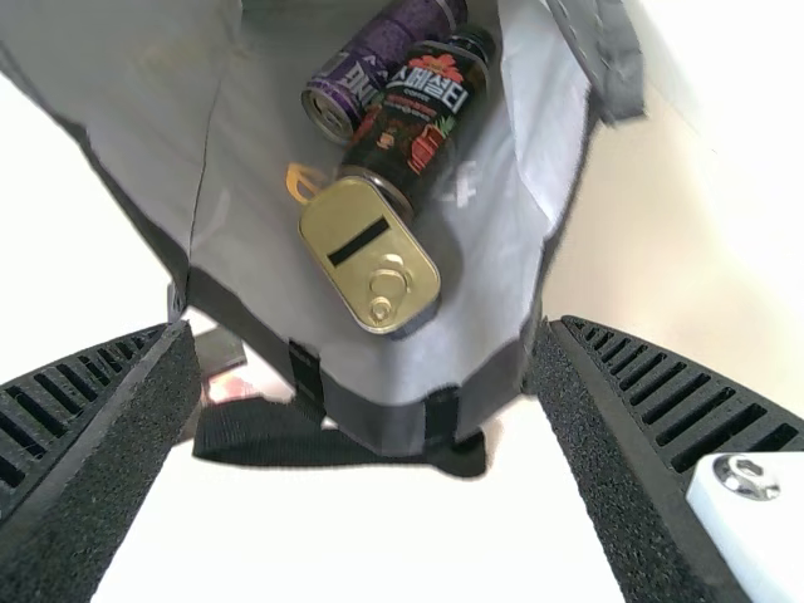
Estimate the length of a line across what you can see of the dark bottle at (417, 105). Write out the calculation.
Actual span ~ 6.1 cm
Edge pixels: (387, 85), (459, 135)
Span in pixels = sqrt((459 - 387)**2 + (135 - 85)**2) = 88 px
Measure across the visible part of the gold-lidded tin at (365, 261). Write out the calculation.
Actual span ~ 5.5 cm
Edge pixels: (334, 285), (408, 230)
Span in pixels = sqrt((408 - 334)**2 + (285 - 230)**2) = 92 px
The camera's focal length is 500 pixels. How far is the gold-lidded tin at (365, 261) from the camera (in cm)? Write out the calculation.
Distance = focal length * actual span / span in pixels = 500 * 5.5 / 92 = 29.9 cm
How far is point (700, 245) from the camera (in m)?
0.336
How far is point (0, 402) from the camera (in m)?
0.078
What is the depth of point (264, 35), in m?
0.421
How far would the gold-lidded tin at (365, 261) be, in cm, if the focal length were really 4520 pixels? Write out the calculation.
Distance = focal length * actual span / span in pixels = 4520 * 5.5 / 92 = 270.2 cm
